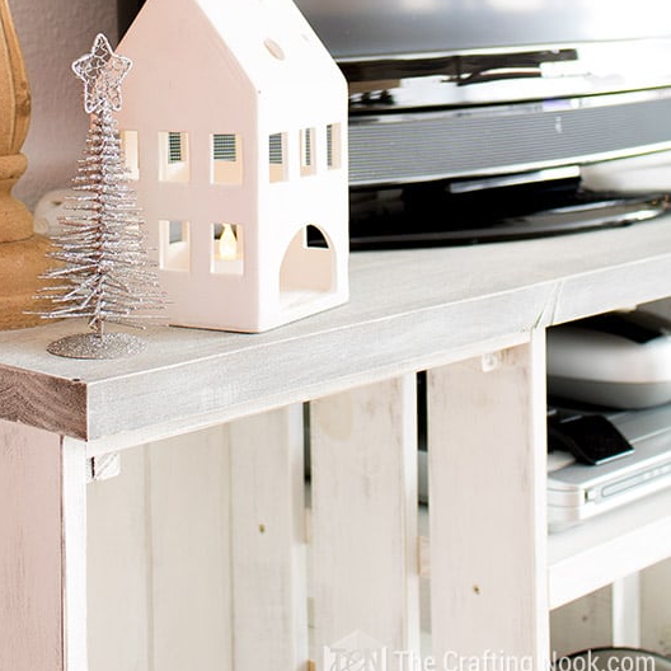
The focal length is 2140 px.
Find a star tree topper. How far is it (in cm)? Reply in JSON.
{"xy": [102, 75], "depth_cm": 115.3}
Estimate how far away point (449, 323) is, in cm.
127.3
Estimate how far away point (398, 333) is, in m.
1.234
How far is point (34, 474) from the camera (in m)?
1.098
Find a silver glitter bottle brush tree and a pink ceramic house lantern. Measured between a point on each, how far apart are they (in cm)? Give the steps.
Silver glitter bottle brush tree: at (102, 233), depth ≈ 112.9 cm
Pink ceramic house lantern: at (238, 149), depth ≈ 119.3 cm
Gap in the image plane ≈ 8.3 cm
Depth gap = 119.3 - 112.9 = 6.4 cm
Distance = sqrt(gap in the image plane^2 + depth gap^2) = sqrt(8.3^2 + 6.4^2) = 10.5 cm
